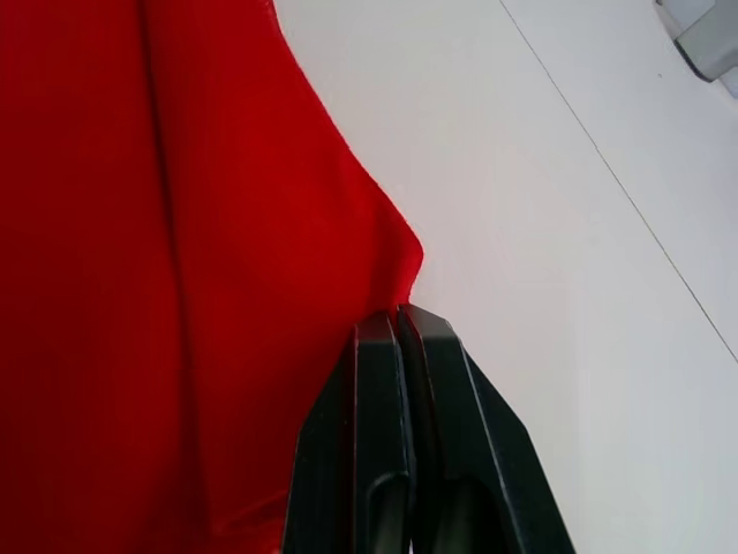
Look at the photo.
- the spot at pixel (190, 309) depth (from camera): 9.7 cm.
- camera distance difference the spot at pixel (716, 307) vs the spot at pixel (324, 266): 13.4 cm.
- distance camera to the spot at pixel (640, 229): 24.1 cm.
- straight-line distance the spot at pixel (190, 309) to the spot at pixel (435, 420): 6.1 cm.
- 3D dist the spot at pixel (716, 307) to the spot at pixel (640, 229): 5.8 cm.
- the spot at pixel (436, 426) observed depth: 6.0 cm.
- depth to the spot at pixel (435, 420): 6.1 cm.
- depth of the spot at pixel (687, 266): 24.6 cm.
